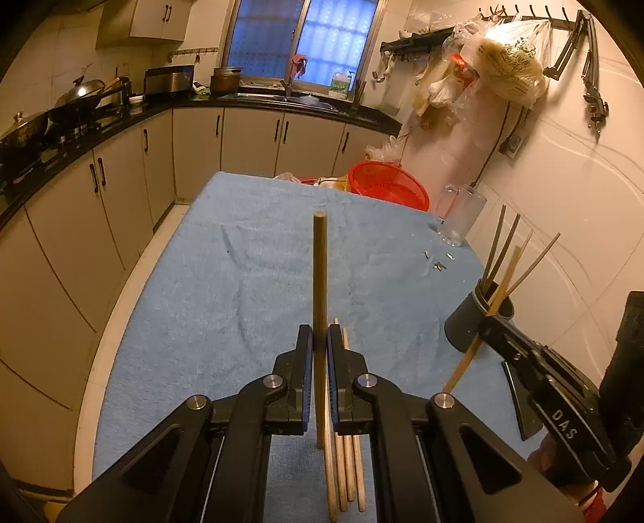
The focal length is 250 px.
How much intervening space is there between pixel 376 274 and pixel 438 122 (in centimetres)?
96.0

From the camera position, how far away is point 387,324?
35.0 centimetres

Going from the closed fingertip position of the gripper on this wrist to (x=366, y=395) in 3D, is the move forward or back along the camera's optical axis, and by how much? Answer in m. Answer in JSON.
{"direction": "back", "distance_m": 0.059}

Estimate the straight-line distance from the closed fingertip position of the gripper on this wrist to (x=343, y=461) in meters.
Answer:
0.180

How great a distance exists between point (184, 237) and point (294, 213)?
0.226 metres

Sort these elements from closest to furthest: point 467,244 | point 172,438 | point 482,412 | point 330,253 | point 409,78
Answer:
point 172,438, point 482,412, point 330,253, point 467,244, point 409,78

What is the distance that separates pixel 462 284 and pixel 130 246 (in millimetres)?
1446

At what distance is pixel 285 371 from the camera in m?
0.086

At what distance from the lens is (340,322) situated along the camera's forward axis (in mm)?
333

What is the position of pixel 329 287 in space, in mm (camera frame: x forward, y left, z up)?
(375, -15, -30)

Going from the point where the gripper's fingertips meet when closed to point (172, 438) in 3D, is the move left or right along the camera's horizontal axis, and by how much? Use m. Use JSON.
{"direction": "left", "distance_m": 0.042}

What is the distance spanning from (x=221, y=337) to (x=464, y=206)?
1.907ft

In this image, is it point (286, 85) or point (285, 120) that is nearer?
point (285, 120)

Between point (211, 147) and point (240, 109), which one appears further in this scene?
point (211, 147)

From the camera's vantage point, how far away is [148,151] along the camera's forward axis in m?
1.003

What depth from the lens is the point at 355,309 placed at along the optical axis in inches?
14.00

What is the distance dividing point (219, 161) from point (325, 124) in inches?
28.15

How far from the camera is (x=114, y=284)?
908mm

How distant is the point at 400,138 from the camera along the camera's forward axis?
1.261 metres

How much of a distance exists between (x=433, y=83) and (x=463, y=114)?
0.338 m

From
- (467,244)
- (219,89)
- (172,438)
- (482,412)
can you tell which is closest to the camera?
(172,438)

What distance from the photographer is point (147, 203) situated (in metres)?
1.150

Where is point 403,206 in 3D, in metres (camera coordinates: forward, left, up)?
(0.658, -0.240, 0.173)

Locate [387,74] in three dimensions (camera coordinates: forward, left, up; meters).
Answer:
(1.221, -0.455, 1.287)

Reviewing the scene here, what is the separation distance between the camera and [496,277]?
1.979 feet

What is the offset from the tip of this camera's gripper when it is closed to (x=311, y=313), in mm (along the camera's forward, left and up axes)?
(203, 10, -28)
